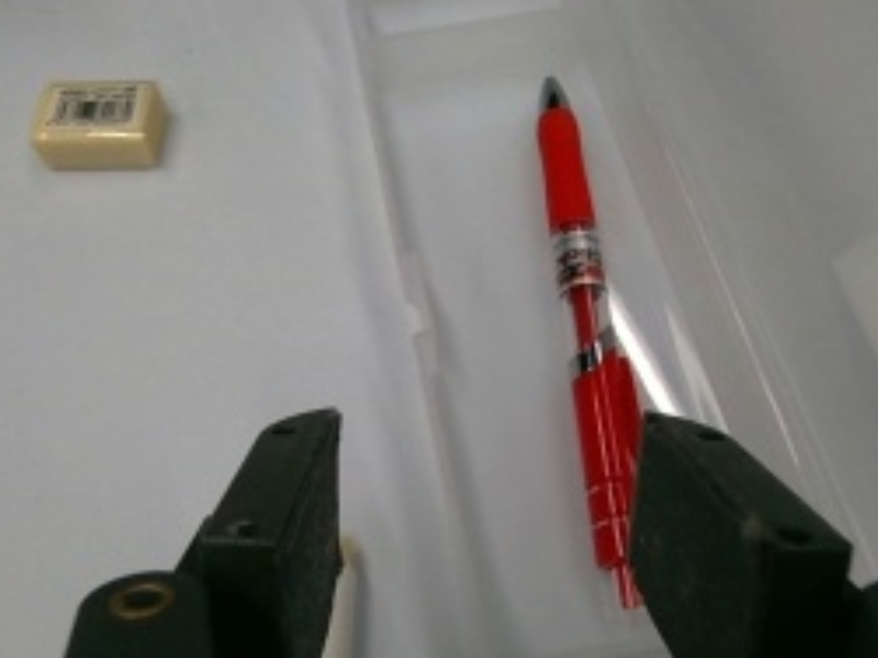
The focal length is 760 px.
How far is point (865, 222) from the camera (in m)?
0.144
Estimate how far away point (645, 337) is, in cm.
18.3
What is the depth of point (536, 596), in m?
0.159
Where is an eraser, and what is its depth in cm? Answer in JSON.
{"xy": [99, 117], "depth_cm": 20.7}
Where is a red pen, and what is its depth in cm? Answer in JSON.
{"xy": [606, 400], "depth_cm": 16.8}
